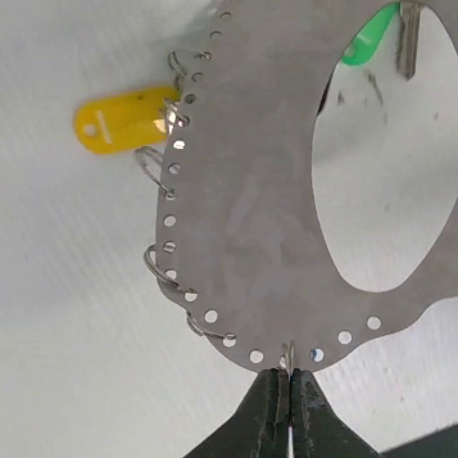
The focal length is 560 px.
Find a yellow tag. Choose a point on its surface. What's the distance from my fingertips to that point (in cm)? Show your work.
Where the fingertips would meet: at (292, 380), depth ≈ 14.9 cm
Yellow tag: at (118, 121), depth ≈ 22.7 cm
Ahead = object depth - fingertip depth = 22.7 - 14.9 = 7.8 cm
Right of the fingertips ≈ -7.2 cm
Down from the fingertips ≈ -9.6 cm
Distance = √(ahead² + right² + down²) = √(7.8² + (-7.2)² + (-9.6)²) = 14.3 cm
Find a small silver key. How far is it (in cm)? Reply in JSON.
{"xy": [404, 50], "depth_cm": 23.9}
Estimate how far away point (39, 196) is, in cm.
24.0
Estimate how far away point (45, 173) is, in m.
0.235
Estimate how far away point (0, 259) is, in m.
0.250
